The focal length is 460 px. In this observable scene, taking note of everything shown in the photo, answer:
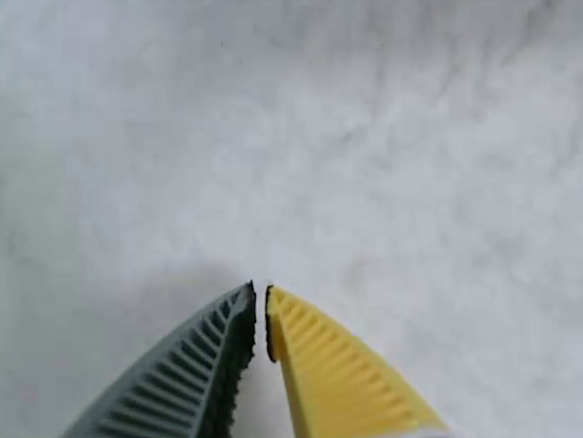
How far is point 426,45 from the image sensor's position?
0.162m

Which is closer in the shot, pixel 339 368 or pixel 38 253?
pixel 339 368

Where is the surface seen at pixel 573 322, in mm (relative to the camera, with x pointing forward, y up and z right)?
(144, -32, 87)

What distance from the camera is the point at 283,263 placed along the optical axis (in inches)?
5.92

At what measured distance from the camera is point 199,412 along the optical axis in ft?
0.277

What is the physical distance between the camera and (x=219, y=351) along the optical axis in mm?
101

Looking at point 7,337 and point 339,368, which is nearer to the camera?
point 339,368

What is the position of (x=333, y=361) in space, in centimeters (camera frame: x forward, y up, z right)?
(10.1, -3.1, 0.9)

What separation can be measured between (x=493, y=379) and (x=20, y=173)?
0.556 ft

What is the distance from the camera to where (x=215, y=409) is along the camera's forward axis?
0.089 meters

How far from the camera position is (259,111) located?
0.160 m

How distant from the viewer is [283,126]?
0.158 meters

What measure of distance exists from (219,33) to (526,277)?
132 millimetres

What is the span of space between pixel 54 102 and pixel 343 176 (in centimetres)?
10.5

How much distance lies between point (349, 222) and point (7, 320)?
4.57 inches

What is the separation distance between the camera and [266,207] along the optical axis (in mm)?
154

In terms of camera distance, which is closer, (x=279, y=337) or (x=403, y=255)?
(x=279, y=337)

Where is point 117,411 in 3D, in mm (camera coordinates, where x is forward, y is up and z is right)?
(84, -35, -32)

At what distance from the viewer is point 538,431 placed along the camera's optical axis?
0.458ft

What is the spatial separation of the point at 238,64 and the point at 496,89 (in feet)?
0.290

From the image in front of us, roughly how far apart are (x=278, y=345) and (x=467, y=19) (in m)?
0.129
